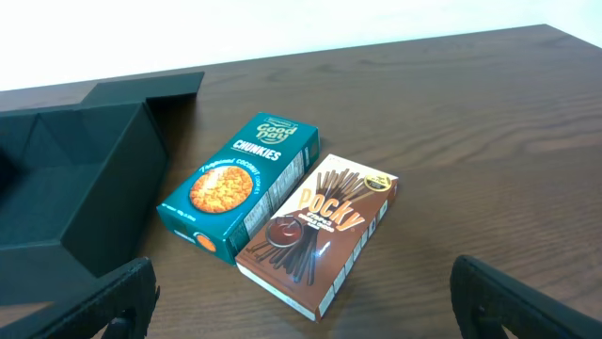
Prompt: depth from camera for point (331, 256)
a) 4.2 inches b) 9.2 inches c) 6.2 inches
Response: b) 9.2 inches

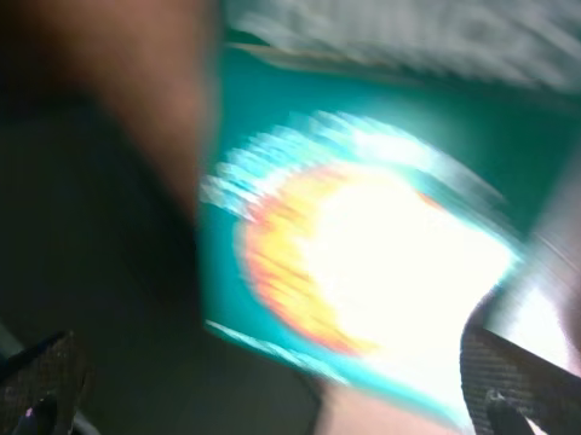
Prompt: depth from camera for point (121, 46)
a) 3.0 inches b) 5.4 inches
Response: b) 5.4 inches

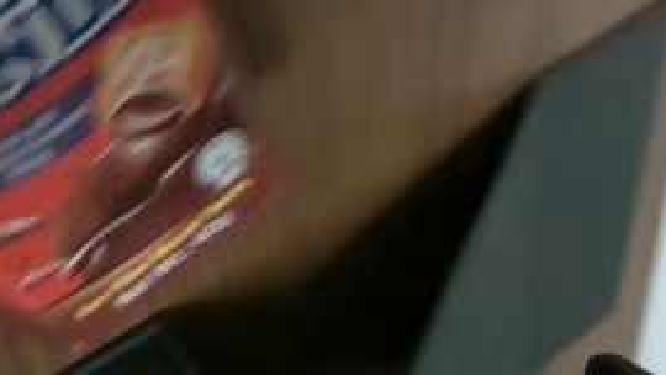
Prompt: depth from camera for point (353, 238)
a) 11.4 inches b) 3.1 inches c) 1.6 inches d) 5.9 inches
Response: a) 11.4 inches

